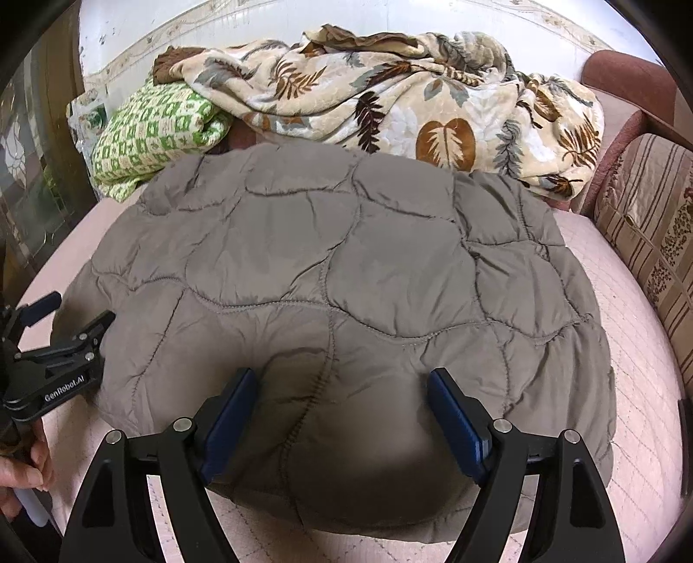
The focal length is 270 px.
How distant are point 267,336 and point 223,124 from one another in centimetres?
53.6

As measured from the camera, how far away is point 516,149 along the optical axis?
0.341 meters

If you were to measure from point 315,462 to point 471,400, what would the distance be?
69mm

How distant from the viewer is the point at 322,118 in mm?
400

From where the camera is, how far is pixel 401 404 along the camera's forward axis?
111 millimetres

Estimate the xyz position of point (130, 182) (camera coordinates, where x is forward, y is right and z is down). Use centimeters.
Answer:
(49.7, -57.3, -31.5)

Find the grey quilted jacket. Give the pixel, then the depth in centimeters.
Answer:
(347, 277), 14.5 centimeters

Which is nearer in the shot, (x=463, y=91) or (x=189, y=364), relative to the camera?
(x=189, y=364)

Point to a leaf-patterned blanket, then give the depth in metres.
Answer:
[390,104], 0.379 metres

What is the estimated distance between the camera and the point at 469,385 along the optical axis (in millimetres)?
115

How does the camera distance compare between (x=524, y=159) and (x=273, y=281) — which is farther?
(x=524, y=159)

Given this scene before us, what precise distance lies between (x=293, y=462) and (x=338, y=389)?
0.040 metres

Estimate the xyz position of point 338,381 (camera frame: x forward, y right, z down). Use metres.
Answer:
(0.118, -0.002, 0.038)

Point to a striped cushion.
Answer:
(650, 243)

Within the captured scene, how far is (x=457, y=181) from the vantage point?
0.675 ft

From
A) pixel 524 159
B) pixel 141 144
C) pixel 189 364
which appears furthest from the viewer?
pixel 141 144

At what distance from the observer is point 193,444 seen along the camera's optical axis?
6.3 cm

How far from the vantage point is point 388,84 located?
1.213 ft

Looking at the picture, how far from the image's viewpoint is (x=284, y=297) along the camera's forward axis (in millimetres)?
141

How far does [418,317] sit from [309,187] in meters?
0.127
